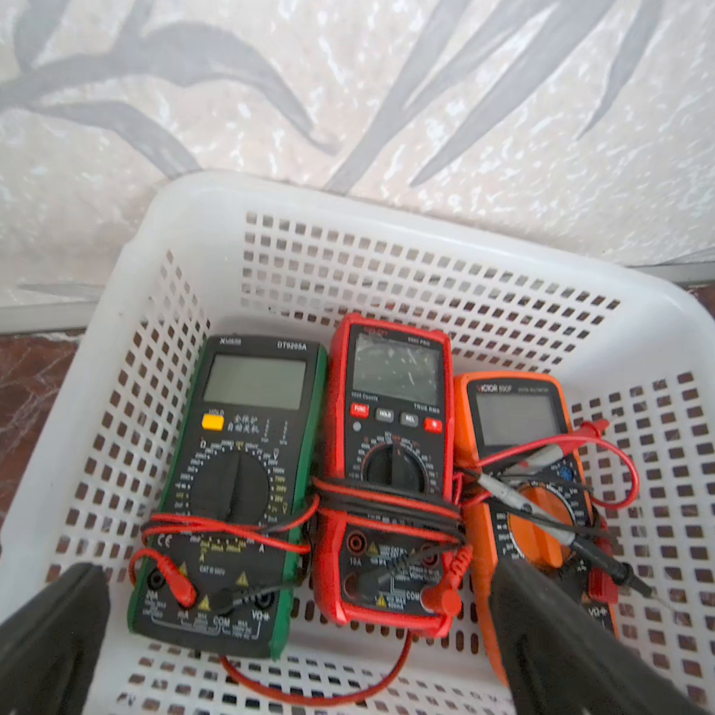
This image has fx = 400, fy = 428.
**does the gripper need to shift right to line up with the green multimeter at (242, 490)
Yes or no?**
no

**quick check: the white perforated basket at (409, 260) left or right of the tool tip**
Hmm, right.

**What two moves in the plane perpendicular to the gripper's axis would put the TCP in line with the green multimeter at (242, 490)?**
Go 1.2 inches to the left and 2.9 inches down.

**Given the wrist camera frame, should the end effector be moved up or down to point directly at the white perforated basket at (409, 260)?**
Up, toward the white perforated basket at (409, 260).

